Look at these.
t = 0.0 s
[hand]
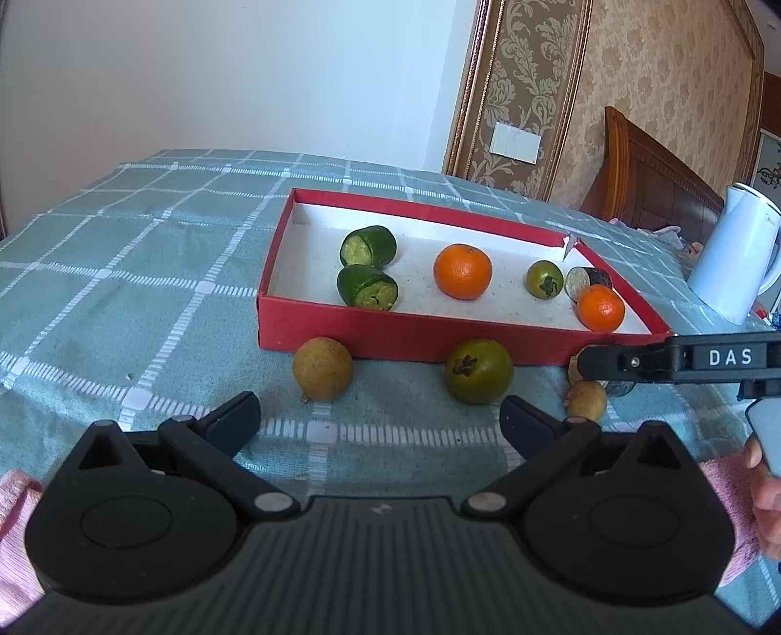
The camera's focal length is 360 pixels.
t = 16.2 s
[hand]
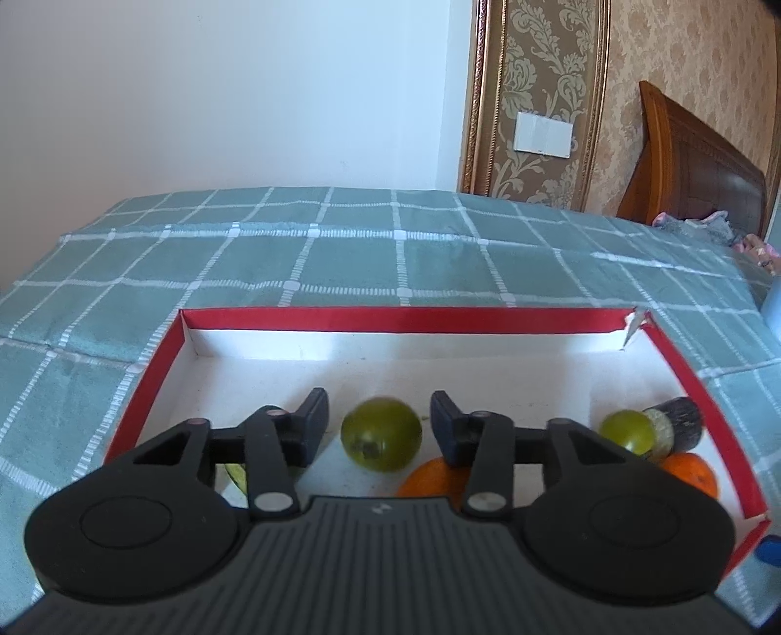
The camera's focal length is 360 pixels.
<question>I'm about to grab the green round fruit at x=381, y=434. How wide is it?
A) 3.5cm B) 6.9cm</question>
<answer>A</answer>
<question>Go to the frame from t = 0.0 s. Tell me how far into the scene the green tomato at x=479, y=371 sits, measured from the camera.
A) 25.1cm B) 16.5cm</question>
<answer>B</answer>
